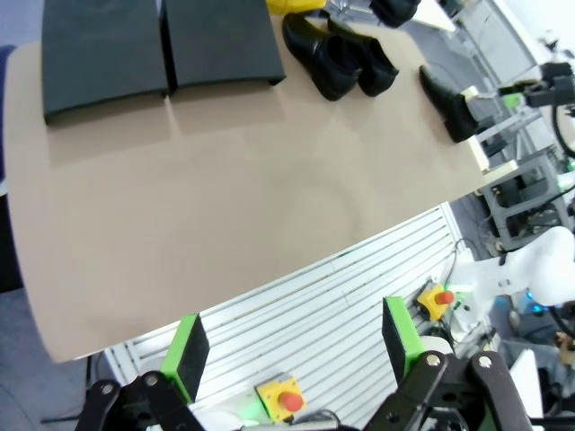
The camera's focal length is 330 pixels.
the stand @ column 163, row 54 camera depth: 47.4 cm
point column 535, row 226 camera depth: 221.9 cm
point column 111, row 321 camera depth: 41.4 cm
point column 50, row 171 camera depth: 42.1 cm
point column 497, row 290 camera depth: 76.6 cm
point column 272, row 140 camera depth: 61.4 cm
